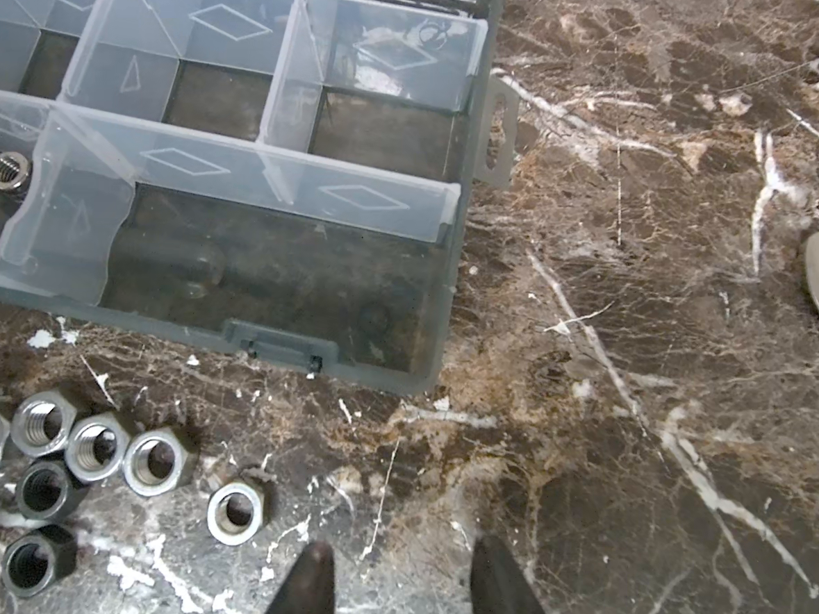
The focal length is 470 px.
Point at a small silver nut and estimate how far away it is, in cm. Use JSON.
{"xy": [162, 459], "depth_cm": 19.5}
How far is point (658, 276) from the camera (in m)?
0.217
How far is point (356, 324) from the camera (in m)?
0.209
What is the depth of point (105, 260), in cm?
20.5
